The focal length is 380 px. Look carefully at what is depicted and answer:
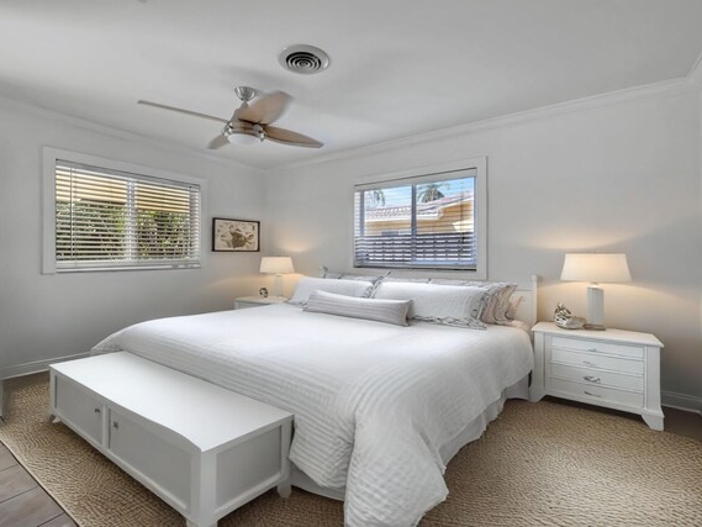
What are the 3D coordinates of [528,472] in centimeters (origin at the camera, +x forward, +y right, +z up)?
(204, 94, -111)

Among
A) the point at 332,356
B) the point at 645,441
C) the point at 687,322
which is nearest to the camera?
the point at 332,356

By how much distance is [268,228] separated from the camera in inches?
214

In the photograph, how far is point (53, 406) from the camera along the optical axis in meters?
2.41

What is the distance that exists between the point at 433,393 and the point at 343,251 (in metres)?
3.00

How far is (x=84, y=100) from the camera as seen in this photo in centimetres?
307

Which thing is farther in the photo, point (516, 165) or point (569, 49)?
point (516, 165)

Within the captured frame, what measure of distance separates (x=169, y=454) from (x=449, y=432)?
1.27 m

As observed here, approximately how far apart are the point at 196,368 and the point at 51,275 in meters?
2.31

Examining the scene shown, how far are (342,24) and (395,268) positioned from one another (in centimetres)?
262

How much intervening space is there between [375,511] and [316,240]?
12.4ft

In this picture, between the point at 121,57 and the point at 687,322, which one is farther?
the point at 687,322

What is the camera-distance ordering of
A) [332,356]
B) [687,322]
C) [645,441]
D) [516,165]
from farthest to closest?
[516,165] → [687,322] → [645,441] → [332,356]

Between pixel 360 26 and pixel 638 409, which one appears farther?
pixel 638 409

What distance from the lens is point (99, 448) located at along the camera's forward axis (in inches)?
78.5

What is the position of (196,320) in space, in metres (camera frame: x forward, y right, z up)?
(2.96, -1.23, -0.45)

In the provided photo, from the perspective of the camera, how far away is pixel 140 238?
4.09 meters

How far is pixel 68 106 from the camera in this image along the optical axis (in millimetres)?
3207

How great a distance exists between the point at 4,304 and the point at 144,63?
242cm

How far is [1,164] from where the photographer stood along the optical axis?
3.09 metres

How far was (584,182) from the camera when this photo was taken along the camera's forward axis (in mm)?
3180

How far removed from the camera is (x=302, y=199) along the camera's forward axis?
5.02 meters

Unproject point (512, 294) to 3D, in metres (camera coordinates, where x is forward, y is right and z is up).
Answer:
(3.38, 1.43, -0.27)
